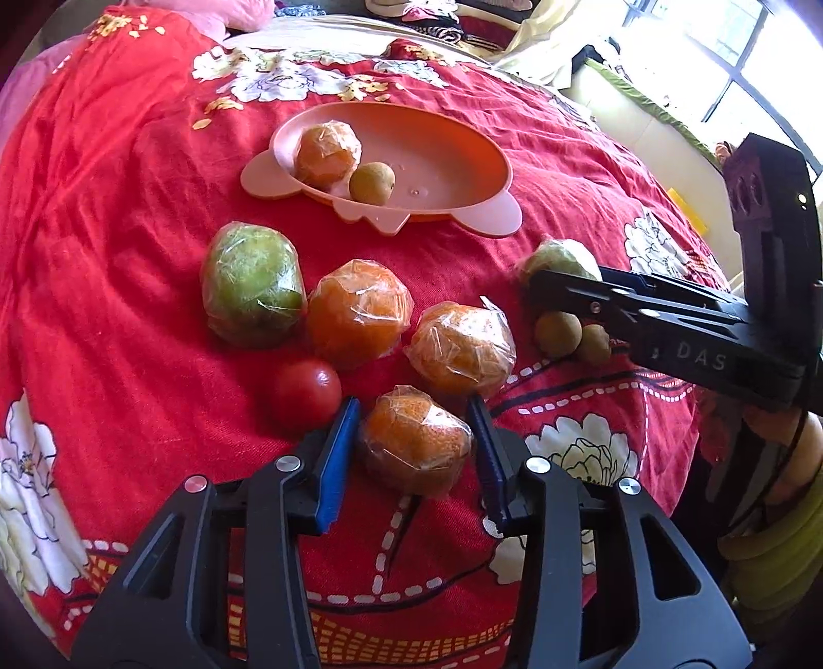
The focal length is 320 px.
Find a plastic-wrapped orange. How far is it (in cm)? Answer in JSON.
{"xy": [358, 314], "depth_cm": 10.7}
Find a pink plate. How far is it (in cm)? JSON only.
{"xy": [450, 170], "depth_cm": 20.7}
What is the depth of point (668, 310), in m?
0.10
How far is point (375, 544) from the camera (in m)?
0.09
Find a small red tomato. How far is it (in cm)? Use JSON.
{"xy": [307, 395], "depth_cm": 10.2}
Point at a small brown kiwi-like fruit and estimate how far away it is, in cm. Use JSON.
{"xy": [558, 331], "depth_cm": 14.8}
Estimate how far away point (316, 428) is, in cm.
10.2
